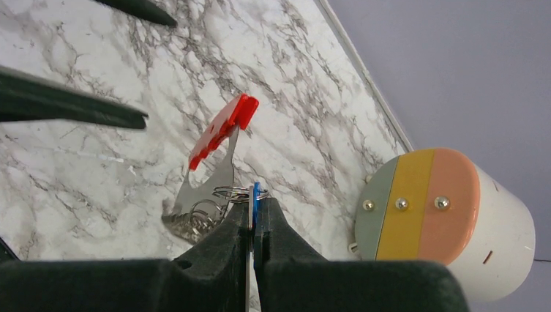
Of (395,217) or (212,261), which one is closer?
(212,261)

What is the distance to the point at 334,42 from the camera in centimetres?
72.6

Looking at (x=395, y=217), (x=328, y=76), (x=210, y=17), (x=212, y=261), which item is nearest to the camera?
(x=212, y=261)

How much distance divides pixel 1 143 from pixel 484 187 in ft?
2.22

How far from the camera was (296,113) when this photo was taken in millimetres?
640

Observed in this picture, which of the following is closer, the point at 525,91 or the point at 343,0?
the point at 525,91

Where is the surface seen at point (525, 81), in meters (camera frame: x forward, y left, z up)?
(0.553, -0.436, 0.129)

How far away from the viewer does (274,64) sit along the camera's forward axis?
0.64 m

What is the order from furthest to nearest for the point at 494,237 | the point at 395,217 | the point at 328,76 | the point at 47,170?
the point at 328,76 → the point at 395,217 → the point at 494,237 → the point at 47,170

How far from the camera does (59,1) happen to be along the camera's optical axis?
474mm

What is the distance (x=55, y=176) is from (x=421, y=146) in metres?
0.75

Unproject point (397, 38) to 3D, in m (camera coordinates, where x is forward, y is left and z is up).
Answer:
(0.678, -0.259, 0.249)

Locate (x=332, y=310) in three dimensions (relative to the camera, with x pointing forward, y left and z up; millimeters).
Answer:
(31, -6, -15)

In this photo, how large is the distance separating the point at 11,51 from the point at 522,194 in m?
0.94

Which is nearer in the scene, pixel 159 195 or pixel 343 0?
pixel 159 195

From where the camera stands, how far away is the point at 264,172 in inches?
22.96

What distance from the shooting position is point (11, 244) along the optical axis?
0.40m

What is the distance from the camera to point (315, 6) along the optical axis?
0.72m

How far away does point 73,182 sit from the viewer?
440mm

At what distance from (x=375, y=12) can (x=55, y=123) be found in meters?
0.63

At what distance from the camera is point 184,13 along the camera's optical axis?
1.852ft

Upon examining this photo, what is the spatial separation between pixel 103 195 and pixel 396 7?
63.7cm

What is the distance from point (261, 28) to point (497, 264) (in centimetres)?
57.5
